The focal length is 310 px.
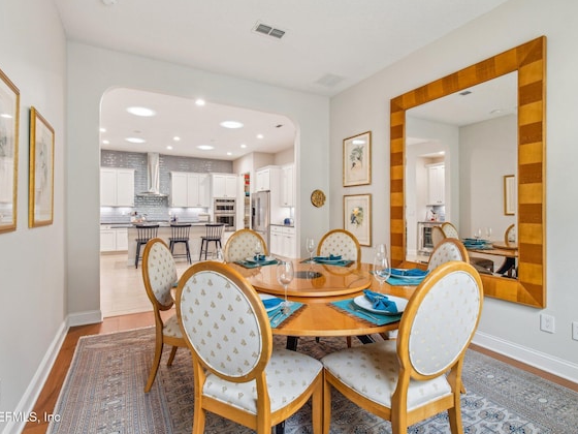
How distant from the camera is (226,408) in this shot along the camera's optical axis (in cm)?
126

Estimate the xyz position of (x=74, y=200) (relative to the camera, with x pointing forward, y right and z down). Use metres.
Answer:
(3.05, -2.19, -0.16)

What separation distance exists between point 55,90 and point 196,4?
4.56 feet

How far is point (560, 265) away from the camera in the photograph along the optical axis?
2.25m

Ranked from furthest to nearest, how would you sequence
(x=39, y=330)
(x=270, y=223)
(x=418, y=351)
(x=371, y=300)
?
(x=270, y=223), (x=39, y=330), (x=371, y=300), (x=418, y=351)

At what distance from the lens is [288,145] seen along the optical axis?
787cm

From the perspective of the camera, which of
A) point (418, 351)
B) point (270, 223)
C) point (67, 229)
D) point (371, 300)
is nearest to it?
point (418, 351)

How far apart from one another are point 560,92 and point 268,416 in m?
2.78

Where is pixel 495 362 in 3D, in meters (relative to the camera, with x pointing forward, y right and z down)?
(2.45, 1.59, 1.12)

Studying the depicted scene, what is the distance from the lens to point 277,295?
67.5 inches

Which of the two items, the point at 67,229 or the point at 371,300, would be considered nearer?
the point at 371,300

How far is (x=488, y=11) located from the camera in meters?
2.64

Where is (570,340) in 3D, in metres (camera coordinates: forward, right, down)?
(2.21, 1.94, 0.85)

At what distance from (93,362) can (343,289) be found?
79.4 inches

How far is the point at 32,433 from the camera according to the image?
61.6 inches

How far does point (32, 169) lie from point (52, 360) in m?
1.44

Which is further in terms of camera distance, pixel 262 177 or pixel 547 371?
pixel 262 177

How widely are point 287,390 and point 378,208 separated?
2.88 meters

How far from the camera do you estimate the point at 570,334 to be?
86.9 inches

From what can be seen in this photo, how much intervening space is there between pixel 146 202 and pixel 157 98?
514 centimetres

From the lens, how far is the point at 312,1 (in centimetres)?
249

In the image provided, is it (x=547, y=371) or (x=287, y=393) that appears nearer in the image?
(x=287, y=393)

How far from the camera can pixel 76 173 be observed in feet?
10.00
